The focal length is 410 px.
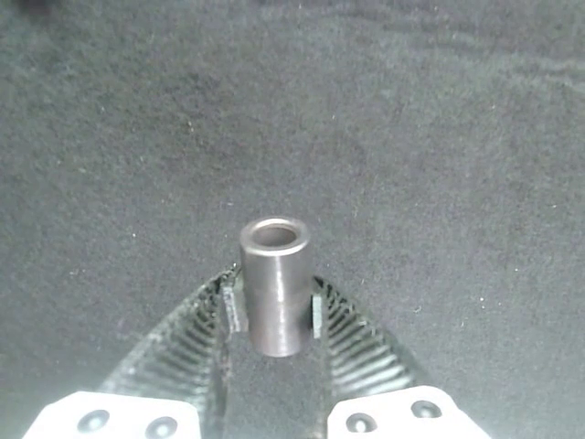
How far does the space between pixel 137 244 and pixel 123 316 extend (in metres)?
0.035

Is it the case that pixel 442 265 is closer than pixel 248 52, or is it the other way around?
pixel 248 52

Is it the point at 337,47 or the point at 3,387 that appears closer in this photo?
the point at 337,47

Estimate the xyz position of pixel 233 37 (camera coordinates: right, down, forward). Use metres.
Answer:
(-0.028, -0.073, 0.165)

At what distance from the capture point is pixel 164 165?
17.6 centimetres

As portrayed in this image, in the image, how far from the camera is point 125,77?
16.7cm

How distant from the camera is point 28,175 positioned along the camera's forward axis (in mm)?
174

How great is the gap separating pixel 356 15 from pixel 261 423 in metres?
0.192

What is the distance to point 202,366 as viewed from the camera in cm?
9.0

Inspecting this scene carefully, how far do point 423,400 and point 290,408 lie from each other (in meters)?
0.141

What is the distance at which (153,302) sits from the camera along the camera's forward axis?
0.189 m

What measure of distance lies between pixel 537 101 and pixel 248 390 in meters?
0.186

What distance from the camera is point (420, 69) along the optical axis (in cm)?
17.2

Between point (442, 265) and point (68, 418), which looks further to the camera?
point (442, 265)

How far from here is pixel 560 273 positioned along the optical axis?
7.70 inches

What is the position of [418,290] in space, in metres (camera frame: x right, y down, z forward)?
(0.054, 0.033, 0.194)

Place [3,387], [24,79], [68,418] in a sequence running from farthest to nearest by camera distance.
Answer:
[3,387]
[24,79]
[68,418]

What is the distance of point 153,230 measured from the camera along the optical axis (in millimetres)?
182

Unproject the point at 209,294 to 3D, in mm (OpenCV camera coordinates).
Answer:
(-26, 21, 114)

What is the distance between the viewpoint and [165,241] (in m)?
0.183

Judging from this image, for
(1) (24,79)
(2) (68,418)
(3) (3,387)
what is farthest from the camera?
(3) (3,387)

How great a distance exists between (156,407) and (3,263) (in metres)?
0.151

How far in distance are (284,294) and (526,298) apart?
5.51 inches
